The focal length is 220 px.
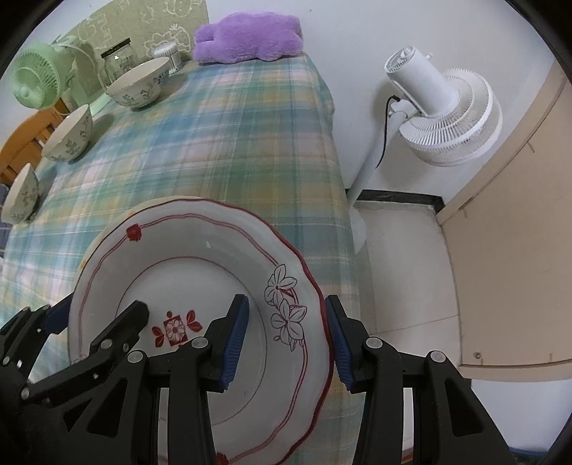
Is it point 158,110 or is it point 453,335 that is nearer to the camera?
point 158,110

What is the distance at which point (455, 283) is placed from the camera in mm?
864

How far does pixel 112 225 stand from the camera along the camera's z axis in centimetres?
11.5

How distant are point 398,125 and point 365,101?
17.5 centimetres

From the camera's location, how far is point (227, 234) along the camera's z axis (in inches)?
4.81

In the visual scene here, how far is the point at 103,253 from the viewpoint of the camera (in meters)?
0.11

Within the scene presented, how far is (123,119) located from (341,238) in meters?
0.41

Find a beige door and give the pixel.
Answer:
(508, 250)

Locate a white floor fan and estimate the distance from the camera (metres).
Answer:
(447, 118), 0.295 metres

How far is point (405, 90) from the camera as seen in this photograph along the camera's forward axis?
0.31 m

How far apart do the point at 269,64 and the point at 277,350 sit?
451mm

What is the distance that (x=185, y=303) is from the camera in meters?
0.12

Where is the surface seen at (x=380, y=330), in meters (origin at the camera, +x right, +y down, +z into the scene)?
(0.407, 0.362, 0.823)

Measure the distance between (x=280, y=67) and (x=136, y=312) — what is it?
0.43m

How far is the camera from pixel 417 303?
2.798ft

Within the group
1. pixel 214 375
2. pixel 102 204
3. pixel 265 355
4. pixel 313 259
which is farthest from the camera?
pixel 102 204

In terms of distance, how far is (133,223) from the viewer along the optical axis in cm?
12.0

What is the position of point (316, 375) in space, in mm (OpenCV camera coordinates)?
(14, 58, 85)

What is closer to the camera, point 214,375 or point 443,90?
point 214,375
